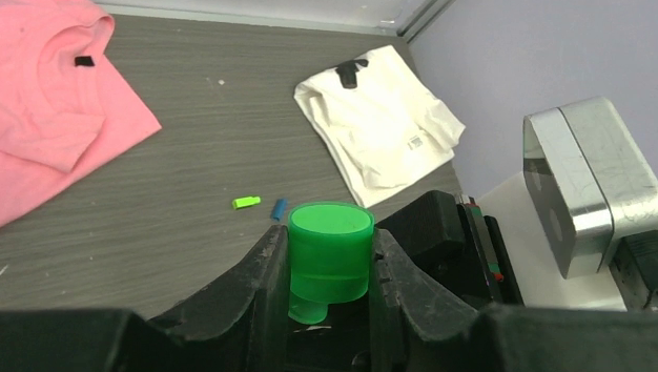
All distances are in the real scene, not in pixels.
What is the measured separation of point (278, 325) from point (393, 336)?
40mm

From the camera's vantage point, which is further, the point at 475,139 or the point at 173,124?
the point at 475,139

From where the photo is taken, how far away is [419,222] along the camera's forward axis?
16.4 centimetres

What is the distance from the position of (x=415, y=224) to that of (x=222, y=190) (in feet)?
1.510

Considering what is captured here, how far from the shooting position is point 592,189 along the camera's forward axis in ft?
0.375

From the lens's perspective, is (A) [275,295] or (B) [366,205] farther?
(B) [366,205]

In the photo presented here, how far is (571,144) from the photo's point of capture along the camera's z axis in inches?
4.80

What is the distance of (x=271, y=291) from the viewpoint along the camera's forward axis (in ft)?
0.319

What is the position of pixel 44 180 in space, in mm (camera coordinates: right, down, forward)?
(-307, -6, 491)

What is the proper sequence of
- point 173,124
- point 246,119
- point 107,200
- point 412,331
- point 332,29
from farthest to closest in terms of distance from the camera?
point 332,29, point 246,119, point 173,124, point 107,200, point 412,331

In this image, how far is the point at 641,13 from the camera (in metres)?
0.570

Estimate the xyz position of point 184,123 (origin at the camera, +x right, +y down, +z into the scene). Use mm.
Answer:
(-191, -83, 602)

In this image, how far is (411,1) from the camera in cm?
83.3

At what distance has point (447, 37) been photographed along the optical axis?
0.843 m

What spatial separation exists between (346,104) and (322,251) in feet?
1.948

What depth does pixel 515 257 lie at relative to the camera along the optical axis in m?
0.159

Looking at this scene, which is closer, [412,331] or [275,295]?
[412,331]

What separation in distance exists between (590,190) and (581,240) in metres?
0.013

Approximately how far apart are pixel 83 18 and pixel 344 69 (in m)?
0.370

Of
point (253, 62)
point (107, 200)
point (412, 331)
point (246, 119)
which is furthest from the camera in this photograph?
point (253, 62)

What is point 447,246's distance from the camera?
0.515 ft

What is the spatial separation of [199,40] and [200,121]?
5.23 inches

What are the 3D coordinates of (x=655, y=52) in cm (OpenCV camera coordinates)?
(41.1, -16.9, 56.1)
